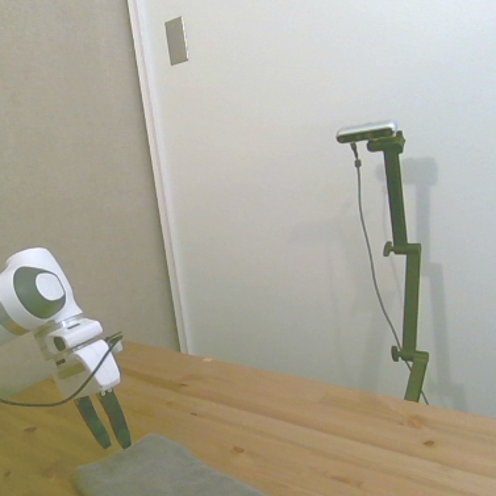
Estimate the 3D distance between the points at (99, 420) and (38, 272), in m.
0.290
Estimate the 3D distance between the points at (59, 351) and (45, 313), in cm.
8.1
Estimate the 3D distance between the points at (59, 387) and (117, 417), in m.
0.160
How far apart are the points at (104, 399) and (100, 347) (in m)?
0.083
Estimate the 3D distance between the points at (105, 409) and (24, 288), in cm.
22.7
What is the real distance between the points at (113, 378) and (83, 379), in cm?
6.4
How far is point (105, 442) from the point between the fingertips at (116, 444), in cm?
4.0
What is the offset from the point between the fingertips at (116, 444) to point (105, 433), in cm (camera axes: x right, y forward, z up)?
-2.4, 3.6, 0.7
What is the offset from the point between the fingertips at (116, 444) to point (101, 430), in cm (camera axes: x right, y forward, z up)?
-3.0, 3.4, 1.2
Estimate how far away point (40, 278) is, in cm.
75.8
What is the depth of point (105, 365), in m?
0.777
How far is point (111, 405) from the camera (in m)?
0.806
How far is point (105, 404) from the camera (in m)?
0.801
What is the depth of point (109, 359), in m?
0.783
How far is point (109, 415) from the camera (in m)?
0.803
